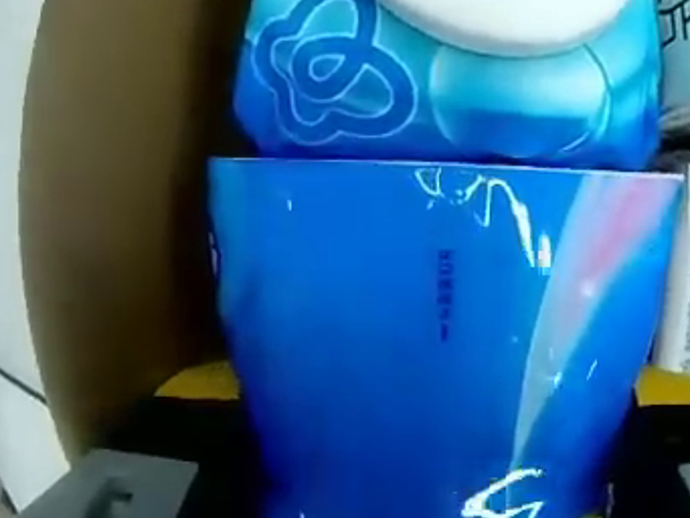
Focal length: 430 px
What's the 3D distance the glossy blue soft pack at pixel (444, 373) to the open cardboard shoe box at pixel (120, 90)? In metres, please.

0.082 m

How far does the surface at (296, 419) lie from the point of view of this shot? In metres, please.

0.083 m

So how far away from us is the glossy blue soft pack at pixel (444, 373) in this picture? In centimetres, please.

7.3 cm

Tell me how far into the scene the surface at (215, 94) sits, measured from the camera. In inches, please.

4.2 in

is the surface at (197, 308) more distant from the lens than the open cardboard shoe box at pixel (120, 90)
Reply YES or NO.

YES

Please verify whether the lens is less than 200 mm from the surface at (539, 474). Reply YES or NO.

YES

